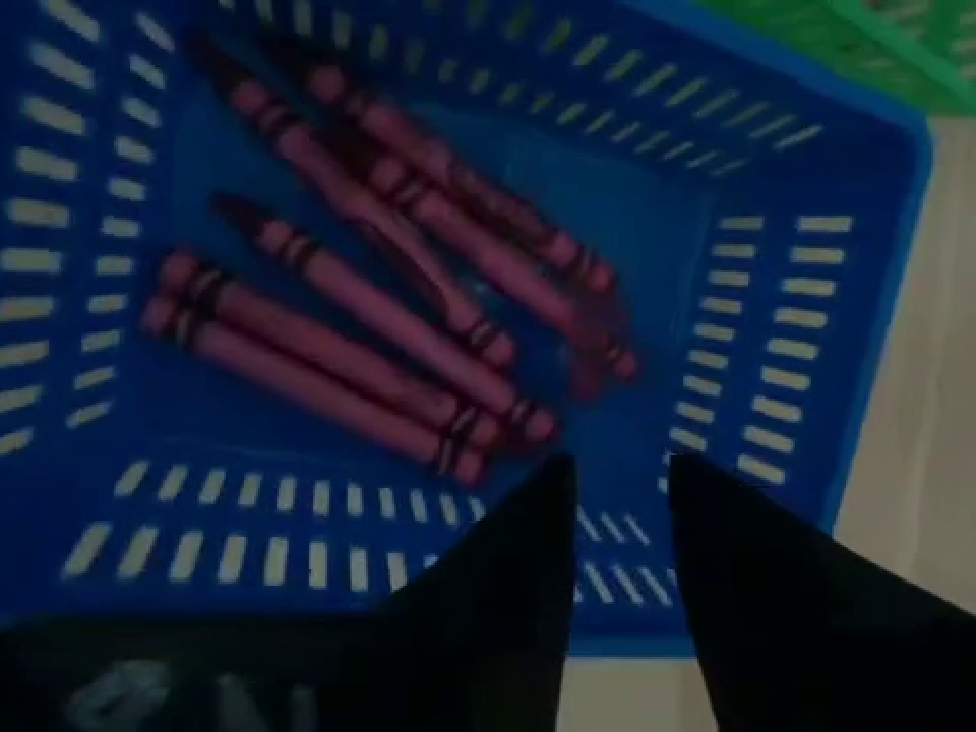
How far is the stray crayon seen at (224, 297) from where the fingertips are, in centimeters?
My estimate: 9.1 centimeters.
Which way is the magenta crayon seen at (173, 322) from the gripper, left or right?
Confirmed: left.
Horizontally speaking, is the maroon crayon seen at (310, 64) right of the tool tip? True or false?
False
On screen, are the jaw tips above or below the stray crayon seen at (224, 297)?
The jaw tips appear below the stray crayon seen at (224, 297) in the camera image.
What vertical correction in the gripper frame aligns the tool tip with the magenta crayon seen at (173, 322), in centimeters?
It's 2.0 centimeters up.
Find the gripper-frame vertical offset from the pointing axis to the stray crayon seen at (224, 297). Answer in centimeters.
The gripper's vertical error to the stray crayon seen at (224, 297), expressed in its own frame, is 2.4 centimeters up.
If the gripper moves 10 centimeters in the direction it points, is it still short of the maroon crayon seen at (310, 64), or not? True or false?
False
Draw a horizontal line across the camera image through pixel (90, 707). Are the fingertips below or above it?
In the camera image, the fingertips are above pixel (90, 707).
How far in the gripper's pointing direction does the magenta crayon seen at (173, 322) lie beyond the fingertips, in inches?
It's 1.1 inches.
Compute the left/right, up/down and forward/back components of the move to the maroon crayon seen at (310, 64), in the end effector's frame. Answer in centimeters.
Go 6.3 centimeters left, 6.9 centimeters up and 4.8 centimeters forward.
